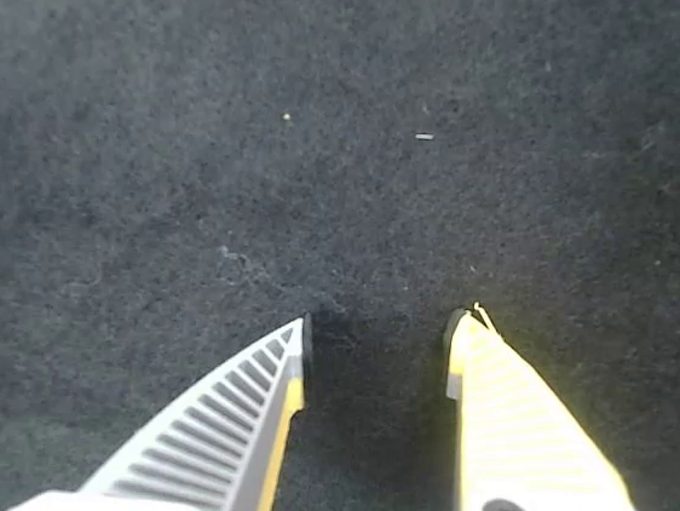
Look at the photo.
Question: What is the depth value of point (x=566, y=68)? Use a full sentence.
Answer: Point (x=566, y=68) sits 10.2cm from the camera.

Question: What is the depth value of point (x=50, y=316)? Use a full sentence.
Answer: Point (x=50, y=316) sits 11.7cm from the camera.

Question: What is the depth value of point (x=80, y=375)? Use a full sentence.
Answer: Point (x=80, y=375) sits 12.1cm from the camera.

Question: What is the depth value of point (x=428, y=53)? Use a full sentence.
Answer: Point (x=428, y=53) sits 10.1cm from the camera.

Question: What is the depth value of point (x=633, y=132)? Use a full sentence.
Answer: Point (x=633, y=132) sits 10.5cm from the camera.

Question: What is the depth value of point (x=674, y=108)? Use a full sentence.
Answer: Point (x=674, y=108) sits 10.4cm from the camera.

